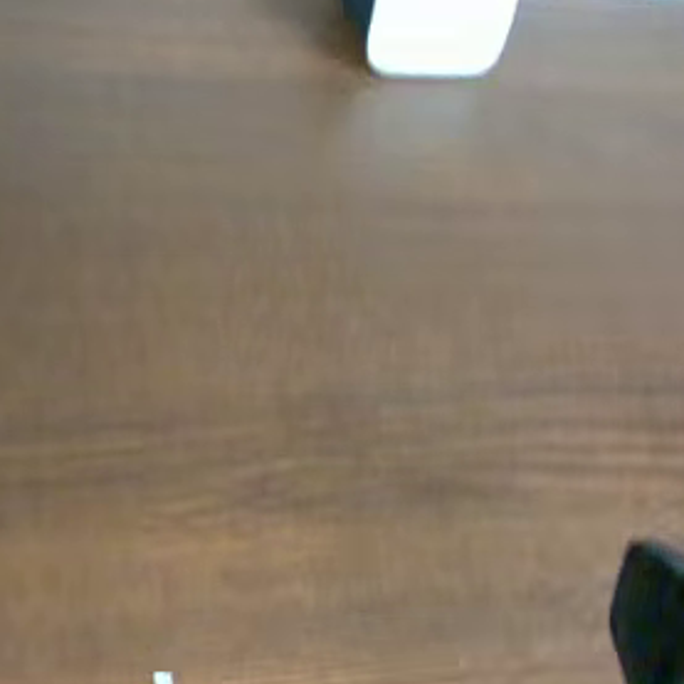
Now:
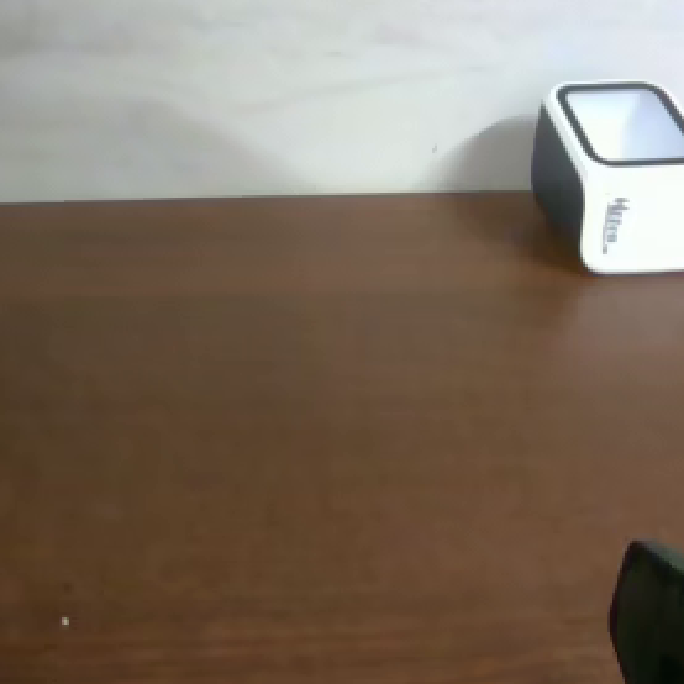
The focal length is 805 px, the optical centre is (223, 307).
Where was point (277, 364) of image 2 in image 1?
[39, 156]
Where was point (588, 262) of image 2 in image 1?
[374, 62]
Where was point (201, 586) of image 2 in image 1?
out of view
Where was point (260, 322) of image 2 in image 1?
[24, 105]
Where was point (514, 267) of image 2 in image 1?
[302, 58]
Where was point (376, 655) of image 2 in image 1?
[112, 472]
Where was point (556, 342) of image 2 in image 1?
[330, 145]
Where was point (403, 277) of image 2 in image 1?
[186, 61]
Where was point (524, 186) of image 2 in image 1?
out of view
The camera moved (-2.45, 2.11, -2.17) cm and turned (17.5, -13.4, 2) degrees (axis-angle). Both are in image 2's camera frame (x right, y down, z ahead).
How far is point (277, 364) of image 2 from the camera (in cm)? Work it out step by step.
Match in image 1: (39, 156)
Lens distortion: small
Without the rotation = (39, 156) rotated by (-17.5, 13.4, -2) degrees = (232, 409)
Parallax in x = 232 − 277 = -45 px
Pixels from centre = 232 − 223 = 9 px
Depth = (focal length × move right − pixels from centre × move ahead) ÷ parallax = (805 × (-2.45) − 9 × (-2.17)) ÷ (-45) = (-1972.25 − (-19.53)) ÷ (-45) = -1952.72 ÷ (-45) = 43.4 cm
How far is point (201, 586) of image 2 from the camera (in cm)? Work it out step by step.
Match in image 1: out of view, so can't triangulate
Depth ≈ 30.3 cm
